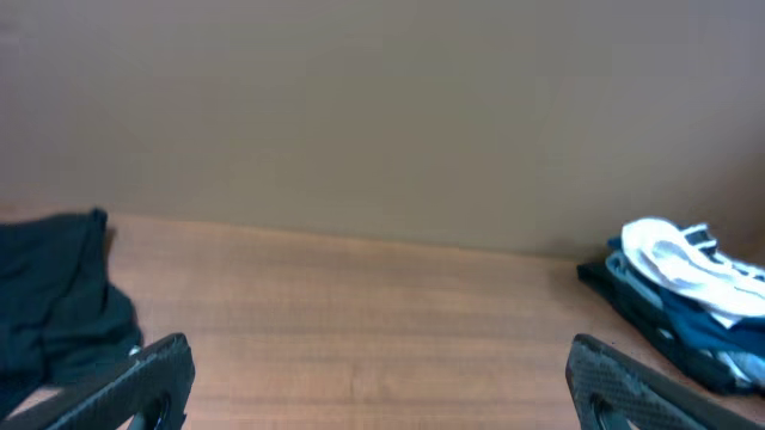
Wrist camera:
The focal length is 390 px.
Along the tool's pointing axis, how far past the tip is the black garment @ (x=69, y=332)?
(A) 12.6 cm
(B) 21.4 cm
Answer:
B
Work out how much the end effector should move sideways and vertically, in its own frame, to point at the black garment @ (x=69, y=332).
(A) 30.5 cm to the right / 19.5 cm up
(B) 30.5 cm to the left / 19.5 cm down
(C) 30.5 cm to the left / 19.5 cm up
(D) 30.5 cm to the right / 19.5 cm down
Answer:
B
